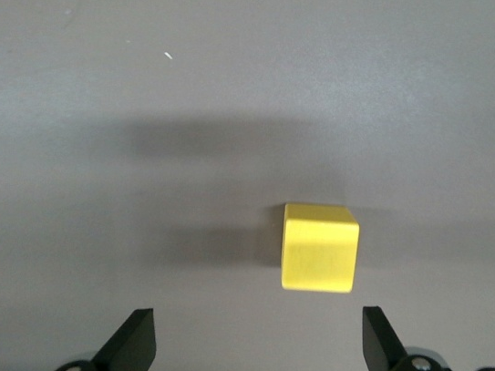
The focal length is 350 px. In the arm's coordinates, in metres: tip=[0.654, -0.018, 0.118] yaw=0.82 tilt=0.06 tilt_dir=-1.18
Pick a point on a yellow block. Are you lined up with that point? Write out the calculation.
Yellow block: pixel (321, 233)
Where the gripper would land: (271, 232)
Error right in the picture ≈ 0.035 m
Error up in the picture ≈ 0.015 m
Picture right, in the arm's axes = (cos(yaw), sin(yaw)) = (cos(0.82), sin(0.82)) = (0.682, 0.731)
Picture up, in the arm's axes = (-sin(yaw), cos(yaw)) = (-0.731, 0.682)
Move = error right × picture right + error up × picture up = 0.035 × (0.682, 0.731) + 0.015 × (-0.731, 0.682) = (0.013, 0.036) m
Target = tip + move = (0.654, -0.018) + (0.013, 0.036) = (0.667, 0.018) m
Length of the move = √(0.013² + 0.036²) = 0.038 m
Lined up (within 0.02 m)? 0.038 ≥ 0.02, so no
